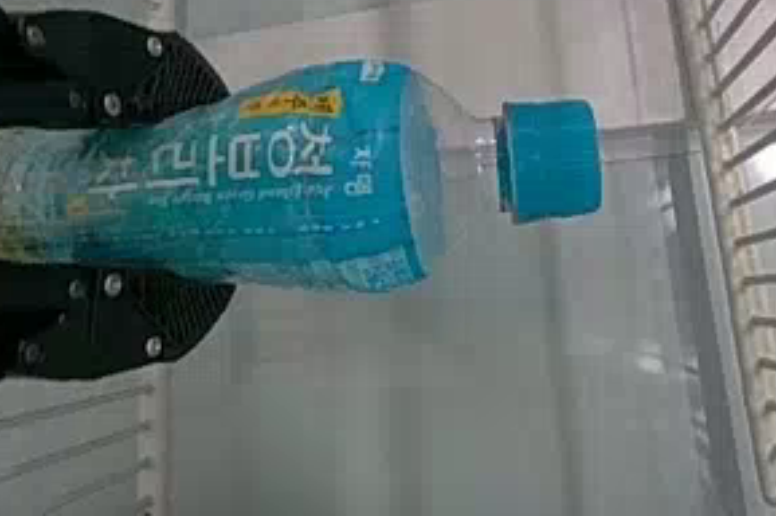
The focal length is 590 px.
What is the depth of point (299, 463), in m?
0.302
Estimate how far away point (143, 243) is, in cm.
13.9
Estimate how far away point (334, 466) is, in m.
0.299
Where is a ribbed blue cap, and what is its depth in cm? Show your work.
Pixel: (551, 159)
Opposite edges: (547, 103), (553, 216)
Span in the image = sqrt((553 - 547)**2 + (216 - 103)**2) = 113 px
Actual span ~ 2.6 cm
Distance = focal length * actual span / span in the image = 590 * 2.6 / 113 = 13.6 cm
